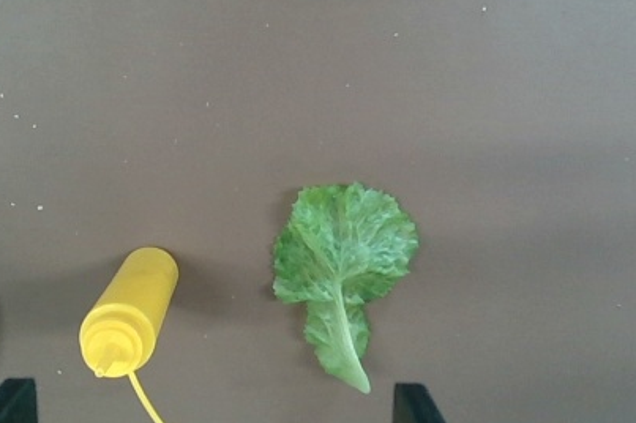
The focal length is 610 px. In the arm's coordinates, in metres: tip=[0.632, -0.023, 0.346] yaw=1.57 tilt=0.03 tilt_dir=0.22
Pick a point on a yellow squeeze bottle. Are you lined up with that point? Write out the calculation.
Yellow squeeze bottle: at (119, 333)
Spot straight below the gripper: (241, 186)
Offset right in the image ≈ -0.073 m
Offset up in the image ≈ -0.064 m
Image right, in the arm's axes = (cos(yaw), sin(yaw)) = (cos(1.57), sin(1.57)) = (0.001, 1.000)
Image up, in the arm's axes = (-sin(yaw), cos(yaw)) = (-1.000, 0.001)
Move = offset right · image right + offset up · image up = -0.073 · (0.001, 1.000) + (-0.064) · (-1.000, 0.001) = (0.064, -0.073) m
Goal = tip + move = (0.632, -0.023) + (0.064, -0.073) = (0.696, -0.096) m
Distance to move = √(0.064² + (-0.073)²) = 0.097 m
Lined up (within 0.02 m)? 0.097 ≥ 0.02, so no
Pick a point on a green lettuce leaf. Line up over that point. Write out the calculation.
Green lettuce leaf: at (346, 243)
Spot straight below the gripper: (241, 186)
Offset right in the image ≈ 0.085 m
Offset up in the image ≈ -0.046 m
Image right, in the arm's axes = (cos(yaw), sin(yaw)) = (cos(1.57), sin(1.57)) = (0.001, 1.000)
Image up, in the arm's axes = (-sin(yaw), cos(yaw)) = (-1.000, 0.001)
Move = offset right · image right + offset up · image up = 0.085 · (0.001, 1.000) + (-0.046) · (-1.000, 0.001) = (0.046, 0.085) m
Goal = tip + move = (0.632, -0.023) + (0.046, 0.085) = (0.678, 0.062) m
Distance to move = √(0.046² + 0.085²) = 0.097 m
Lined up before the move (within 0.02 m)? 0.097 ≥ 0.02, so no
